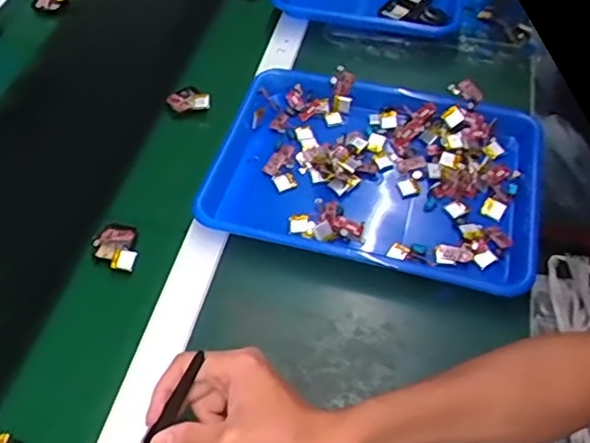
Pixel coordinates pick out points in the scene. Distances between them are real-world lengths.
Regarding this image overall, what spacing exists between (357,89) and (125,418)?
0.454 m

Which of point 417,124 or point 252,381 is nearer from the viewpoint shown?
point 252,381

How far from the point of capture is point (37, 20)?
2.903 feet

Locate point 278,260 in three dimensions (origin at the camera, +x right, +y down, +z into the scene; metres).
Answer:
(-0.016, 0.036, 0.578)

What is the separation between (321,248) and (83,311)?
8.95 inches

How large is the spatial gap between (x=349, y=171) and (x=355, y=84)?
121 mm

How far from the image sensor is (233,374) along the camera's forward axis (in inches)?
17.43

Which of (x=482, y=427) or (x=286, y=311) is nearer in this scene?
(x=482, y=427)

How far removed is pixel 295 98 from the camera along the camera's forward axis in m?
0.722

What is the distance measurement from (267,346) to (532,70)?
50.3cm

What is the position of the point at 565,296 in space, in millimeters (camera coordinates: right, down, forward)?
(388, 107, 882)

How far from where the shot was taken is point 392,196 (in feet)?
2.080

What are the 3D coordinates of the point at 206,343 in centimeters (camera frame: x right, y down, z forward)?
(-7.7, 10.7, 53.8)

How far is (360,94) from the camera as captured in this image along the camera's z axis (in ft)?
2.329

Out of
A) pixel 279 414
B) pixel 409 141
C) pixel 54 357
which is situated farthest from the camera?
pixel 409 141

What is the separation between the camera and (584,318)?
2.707 feet

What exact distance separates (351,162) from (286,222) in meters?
0.104

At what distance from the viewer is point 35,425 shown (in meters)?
0.498

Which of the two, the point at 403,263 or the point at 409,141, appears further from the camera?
the point at 409,141

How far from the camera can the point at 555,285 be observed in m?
0.896

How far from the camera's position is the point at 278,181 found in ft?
2.134

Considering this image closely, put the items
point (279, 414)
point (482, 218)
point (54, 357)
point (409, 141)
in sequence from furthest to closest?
point (409, 141) > point (482, 218) > point (54, 357) > point (279, 414)

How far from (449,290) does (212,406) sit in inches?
9.24
